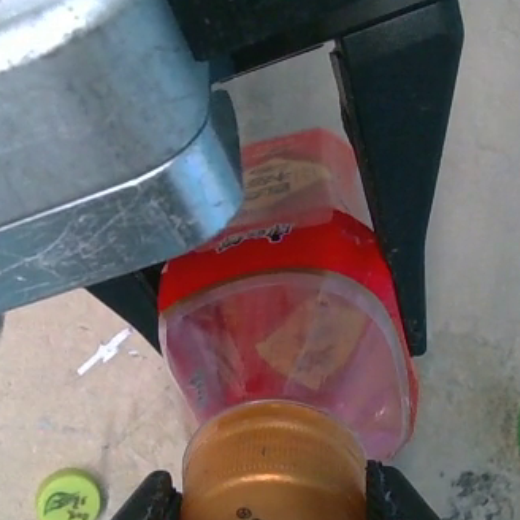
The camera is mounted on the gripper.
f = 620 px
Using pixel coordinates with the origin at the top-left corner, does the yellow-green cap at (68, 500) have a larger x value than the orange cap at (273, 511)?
no
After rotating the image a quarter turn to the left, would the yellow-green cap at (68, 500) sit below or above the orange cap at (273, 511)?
below
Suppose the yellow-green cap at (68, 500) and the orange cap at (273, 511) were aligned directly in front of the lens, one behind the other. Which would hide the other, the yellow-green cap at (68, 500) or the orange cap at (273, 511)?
the orange cap
